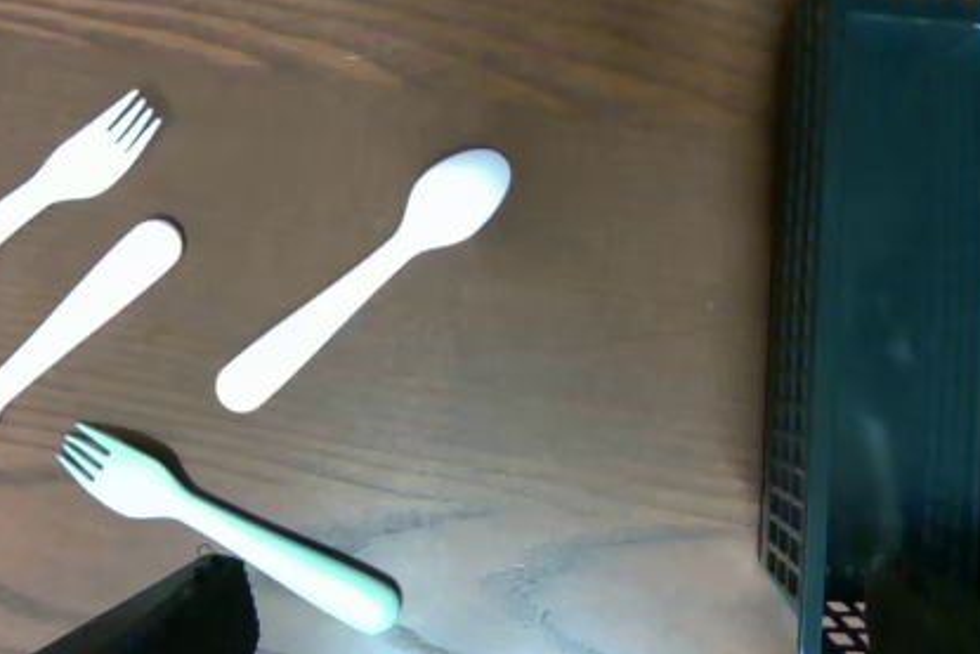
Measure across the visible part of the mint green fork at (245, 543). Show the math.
Physical size ≈ 15.8 cm
Opposite edges: (63, 447), (393, 622)
Size in pixels = √((393 - 63)² + (622 - 447)²) = 374 px
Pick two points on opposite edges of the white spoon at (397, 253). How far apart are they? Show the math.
Physical size ≈ 15.8 cm
Opposite edges: (237, 409), (500, 155)
Size in pixels = √((500 - 237)² + (409 - 155)²) = 366 px
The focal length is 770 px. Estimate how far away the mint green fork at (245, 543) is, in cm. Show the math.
Depth = focal length × physical size / size in pixels = 770 × 15.8 / 374 = 32.5 cm
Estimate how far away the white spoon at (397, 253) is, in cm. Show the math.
Depth = focal length × physical size / size in pixels = 770 × 15.8 / 366 = 33.2 cm
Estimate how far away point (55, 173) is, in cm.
32.6
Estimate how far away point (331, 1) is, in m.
0.340
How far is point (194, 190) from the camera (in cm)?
33.3
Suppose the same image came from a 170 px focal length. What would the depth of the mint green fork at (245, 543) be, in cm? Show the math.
Depth = focal length × physical size / size in pixels = 170 × 15.8 / 374 = 7.2 cm
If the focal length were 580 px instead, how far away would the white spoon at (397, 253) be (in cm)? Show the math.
Depth = focal length × physical size / size in pixels = 580 × 15.8 / 366 = 25.0 cm
